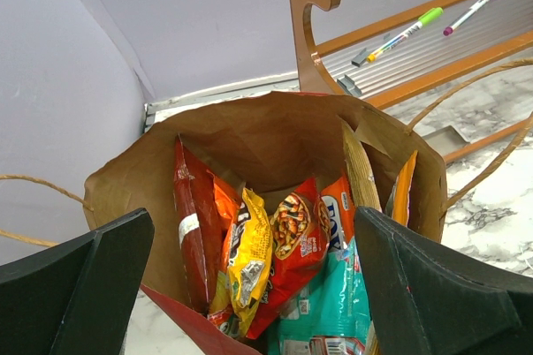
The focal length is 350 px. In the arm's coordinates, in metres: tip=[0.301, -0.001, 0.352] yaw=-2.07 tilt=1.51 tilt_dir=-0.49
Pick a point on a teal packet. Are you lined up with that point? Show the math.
Teal packet: at (317, 336)
Going straight down, the gripper lands at: (295, 321)
Error right in the image: about 0.020 m
Error up in the image: about -0.021 m
Image right, in the arm's axes = (cos(yaw), sin(yaw)) = (cos(-2.07), sin(-2.07)) = (-0.479, -0.878)
Image up, in the arm's axes = (-sin(yaw), cos(yaw)) = (0.878, -0.479)
Move = error right * image right + error up * image up = 0.020 * (-0.479, -0.878) + (-0.021) * (0.878, -0.479) = (-0.028, -0.008) m
New position = tip + move = (0.301, -0.001) + (-0.028, -0.008) = (0.273, -0.009) m
Distance to move = sqrt((-0.028)^2 + (-0.008)^2) = 0.029 m
Lined up (within 0.02 m)? 0.029 >= 0.02, so no
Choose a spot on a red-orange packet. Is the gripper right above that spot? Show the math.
Red-orange packet: at (300, 220)
Going straight down, the gripper lands at: (295, 321)
Error right in the image: about 0.013 m
Error up in the image: about 0.071 m
Image right, in the arm's axes = (cos(yaw), sin(yaw)) = (cos(-2.07), sin(-2.07)) = (-0.479, -0.878)
Image up, in the arm's axes = (-sin(yaw), cos(yaw)) = (0.878, -0.479)
Move = error right * image right + error up * image up = 0.013 * (-0.479, -0.878) + 0.071 * (0.878, -0.479) = (0.056, -0.045) m
New position = tip + move = (0.301, -0.001) + (0.056, -0.045) = (0.357, -0.046) m
Distance to move = sqrt(0.056^2 + (-0.045)^2) = 0.072 m
Lined up (within 0.02 m)? 0.072 >= 0.02, so no
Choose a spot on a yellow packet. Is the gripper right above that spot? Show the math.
Yellow packet: at (251, 235)
Going straight down, the gripper lands at: (295, 321)
Error right in the image: about -0.030 m
Error up in the image: about 0.059 m
Image right, in the arm's axes = (cos(yaw), sin(yaw)) = (cos(-2.07), sin(-2.07)) = (-0.479, -0.878)
Image up, in the arm's axes = (-sin(yaw), cos(yaw)) = (0.878, -0.479)
Move = error right * image right + error up * image up = -0.030 * (-0.479, -0.878) + 0.059 * (0.878, -0.479) = (0.066, -0.002) m
New position = tip + move = (0.301, -0.001) + (0.066, -0.002) = (0.367, -0.003) m
Distance to move = sqrt(0.066^2 + (-0.002)^2) = 0.066 m
Lined up (within 0.02 m)? 0.066 >= 0.02, so no
